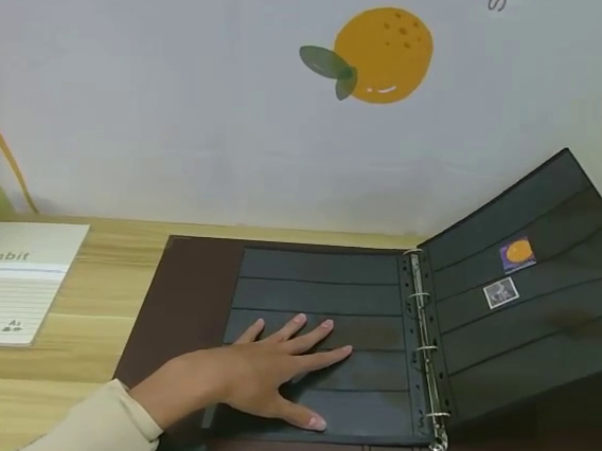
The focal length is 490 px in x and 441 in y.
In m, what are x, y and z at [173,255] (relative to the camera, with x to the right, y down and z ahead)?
(-0.161, 0.044, 0.641)

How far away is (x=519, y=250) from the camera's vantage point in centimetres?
50.9

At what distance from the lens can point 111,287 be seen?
59.1cm

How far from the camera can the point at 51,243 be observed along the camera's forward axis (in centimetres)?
64.1

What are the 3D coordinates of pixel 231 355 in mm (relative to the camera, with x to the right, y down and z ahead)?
(-60, 126, 423)

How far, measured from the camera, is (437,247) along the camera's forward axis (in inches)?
23.63

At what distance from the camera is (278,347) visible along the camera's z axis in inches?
19.04

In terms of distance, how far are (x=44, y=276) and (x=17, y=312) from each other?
5.9cm

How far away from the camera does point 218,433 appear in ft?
1.442

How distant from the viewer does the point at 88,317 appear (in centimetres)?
55.3

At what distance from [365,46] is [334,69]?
0.122 feet

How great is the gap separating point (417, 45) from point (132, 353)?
1.454 feet

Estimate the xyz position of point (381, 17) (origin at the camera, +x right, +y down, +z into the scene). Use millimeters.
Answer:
(74, -208, 467)

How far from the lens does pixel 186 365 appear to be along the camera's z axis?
39.6 centimetres

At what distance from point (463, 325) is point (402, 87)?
0.274 metres

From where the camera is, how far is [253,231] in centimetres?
67.8
